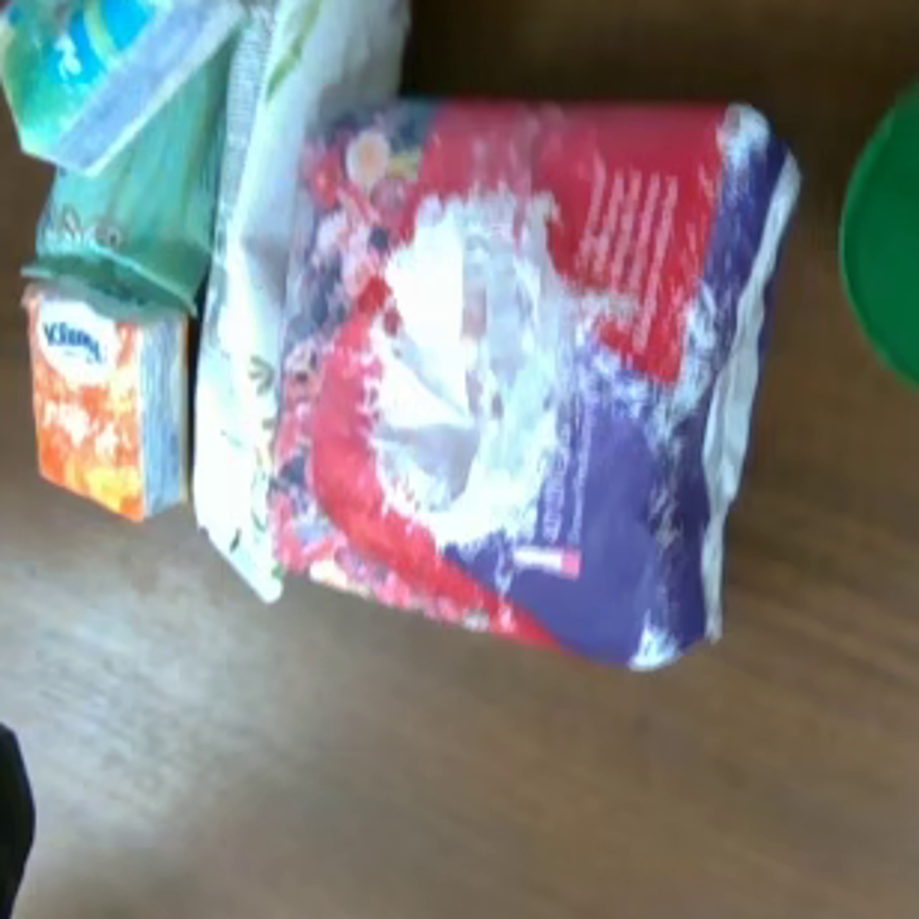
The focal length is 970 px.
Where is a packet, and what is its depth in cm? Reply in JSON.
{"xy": [529, 278], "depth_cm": 22.3}
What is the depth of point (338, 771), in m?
0.336
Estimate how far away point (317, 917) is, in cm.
34.6
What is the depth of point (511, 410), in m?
0.229
